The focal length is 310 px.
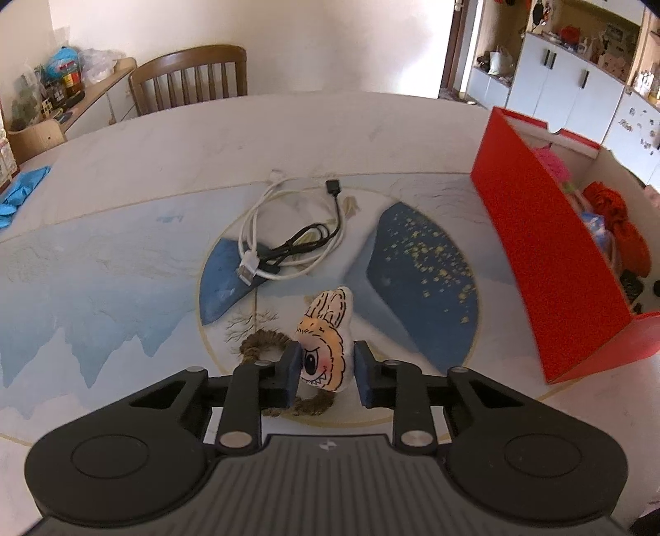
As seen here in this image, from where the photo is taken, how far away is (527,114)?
1.759m

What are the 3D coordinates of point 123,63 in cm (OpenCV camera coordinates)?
(-74.7, -77.4, 73.2)

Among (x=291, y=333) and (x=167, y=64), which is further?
(x=167, y=64)

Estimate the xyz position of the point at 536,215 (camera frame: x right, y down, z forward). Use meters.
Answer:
(0.179, -0.051, 0.215)

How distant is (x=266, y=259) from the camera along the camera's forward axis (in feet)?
0.836

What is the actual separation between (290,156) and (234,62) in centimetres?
79.5

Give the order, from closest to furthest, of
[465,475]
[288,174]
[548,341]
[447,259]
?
1. [465,475]
2. [548,341]
3. [447,259]
4. [288,174]

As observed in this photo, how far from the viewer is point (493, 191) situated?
0.970 feet

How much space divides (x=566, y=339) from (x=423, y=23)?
4.204 ft

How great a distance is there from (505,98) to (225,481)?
2.837 m

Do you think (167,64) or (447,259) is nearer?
(447,259)

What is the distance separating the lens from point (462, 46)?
2.103m

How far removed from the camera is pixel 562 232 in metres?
0.181

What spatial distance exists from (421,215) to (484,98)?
277.6 cm

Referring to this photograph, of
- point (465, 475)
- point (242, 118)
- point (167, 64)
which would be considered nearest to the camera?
point (465, 475)

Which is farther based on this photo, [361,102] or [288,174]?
[361,102]

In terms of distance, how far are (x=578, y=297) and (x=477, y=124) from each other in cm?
43.9

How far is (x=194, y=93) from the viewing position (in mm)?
914

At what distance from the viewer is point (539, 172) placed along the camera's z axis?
203 mm

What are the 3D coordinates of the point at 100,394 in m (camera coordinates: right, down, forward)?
(-0.178, 0.094, 0.178)

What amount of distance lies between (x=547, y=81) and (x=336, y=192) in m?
2.325

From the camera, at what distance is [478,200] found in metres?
0.328

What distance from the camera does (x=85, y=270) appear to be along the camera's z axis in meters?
0.248
